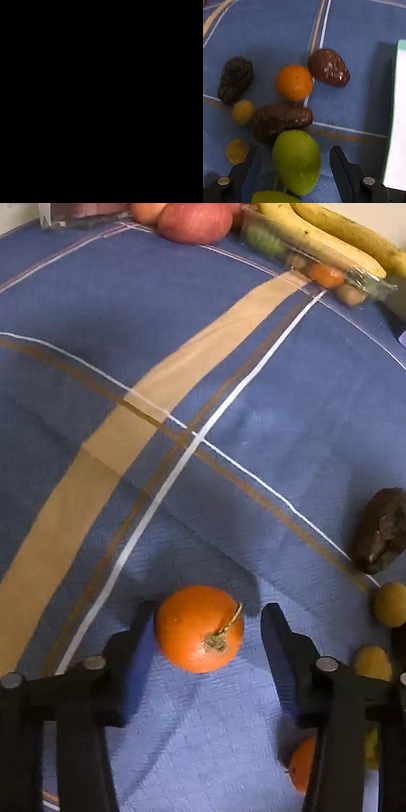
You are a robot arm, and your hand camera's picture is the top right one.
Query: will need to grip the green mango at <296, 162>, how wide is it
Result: about 0.037 m
